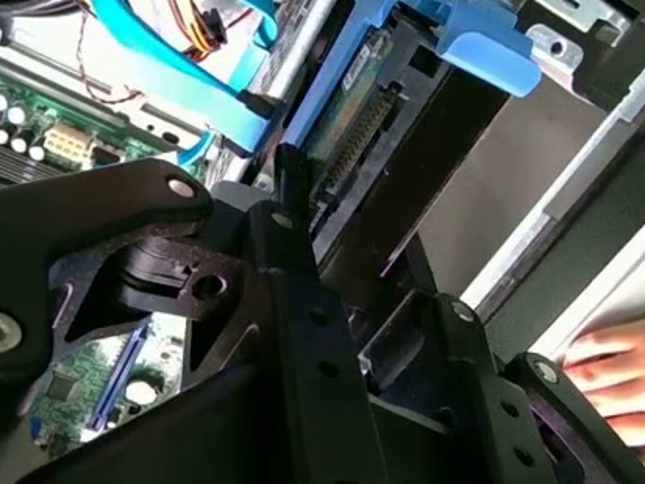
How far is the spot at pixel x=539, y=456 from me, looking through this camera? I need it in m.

0.088 m

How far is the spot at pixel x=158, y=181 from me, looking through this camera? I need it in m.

0.107 m

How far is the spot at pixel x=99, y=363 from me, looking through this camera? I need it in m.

0.386 m

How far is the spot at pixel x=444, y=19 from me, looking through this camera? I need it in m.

0.124 m

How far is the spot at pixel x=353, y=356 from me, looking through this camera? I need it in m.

0.089 m

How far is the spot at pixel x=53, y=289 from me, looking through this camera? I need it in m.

0.085 m

